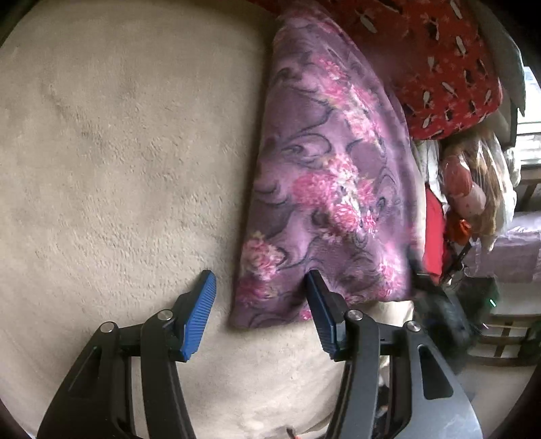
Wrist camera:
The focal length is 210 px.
deeper object, point 226,147 vs point 404,366: Point 226,147.
nearest to cam (point 169,289|point 336,253): Point 169,289.
point 215,299 depth value: 12 centimeters.
camera proximity point 136,288 vs point 218,237: Point 136,288.
